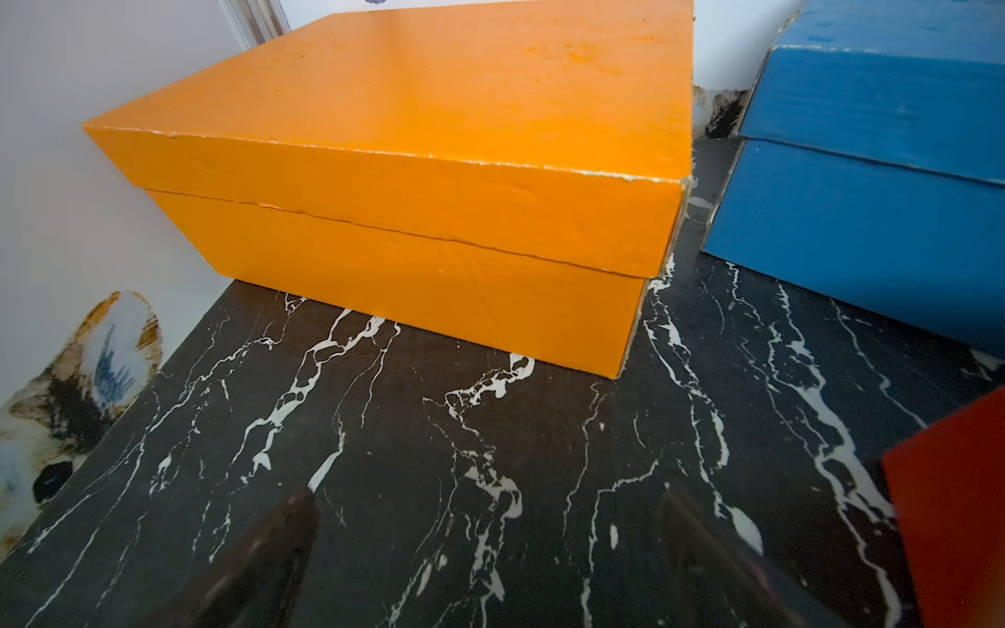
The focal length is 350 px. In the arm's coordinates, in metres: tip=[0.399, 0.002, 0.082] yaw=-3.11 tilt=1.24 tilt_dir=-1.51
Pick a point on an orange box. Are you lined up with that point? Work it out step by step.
Orange box: at (434, 168)
Spot straight below the gripper: (507, 564)
Offset right in the picture ≈ -0.019 m
Offset up in the picture ≈ 0.105 m
Picture right, in the arm's axes = (cos(yaw), sin(yaw)) = (cos(-3.11), sin(-3.11)) = (-1.000, -0.032)
Picture up, in the arm's axes = (-sin(yaw), cos(yaw)) = (0.032, -1.000)
Move = offset right × picture right + offset up × picture up = -0.019 × (-1.000, -0.032) + 0.105 × (0.032, -1.000) = (0.022, -0.104) m
Goal = tip + move = (0.399, 0.002) + (0.022, -0.104) = (0.421, -0.102) m
Distance to move = √(0.022² + (-0.104)²) = 0.106 m
Lined up (within 0.02 m)? 0.106 ≥ 0.02, so no
